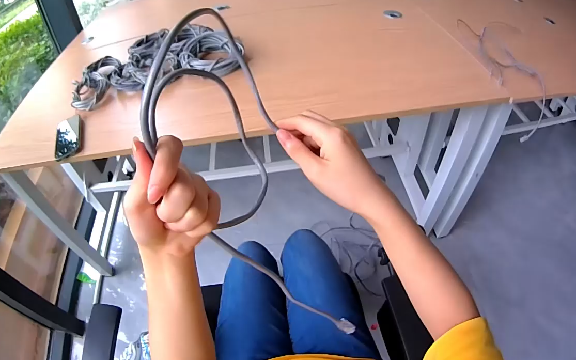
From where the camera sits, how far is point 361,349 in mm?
507

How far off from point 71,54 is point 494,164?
2.061 metres

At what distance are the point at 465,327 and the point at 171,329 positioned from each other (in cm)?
29.0

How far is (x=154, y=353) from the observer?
0.929 ft

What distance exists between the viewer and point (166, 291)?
26.5 centimetres

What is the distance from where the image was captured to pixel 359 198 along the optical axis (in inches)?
11.15

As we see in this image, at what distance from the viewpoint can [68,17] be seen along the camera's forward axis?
104.1cm

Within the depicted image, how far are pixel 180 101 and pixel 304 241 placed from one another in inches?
16.83

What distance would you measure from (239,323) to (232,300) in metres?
0.054

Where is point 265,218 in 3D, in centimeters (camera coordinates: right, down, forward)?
(-8.6, 15.0, 123.5)

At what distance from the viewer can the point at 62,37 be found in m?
1.052

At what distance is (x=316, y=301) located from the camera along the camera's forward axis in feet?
1.943

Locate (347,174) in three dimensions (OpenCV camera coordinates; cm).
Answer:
(5.3, -0.5, 28.1)

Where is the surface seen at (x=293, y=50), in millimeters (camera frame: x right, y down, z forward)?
(16, -339, 794)

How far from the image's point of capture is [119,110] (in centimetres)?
68.4

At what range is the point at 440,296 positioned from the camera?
28.7 cm
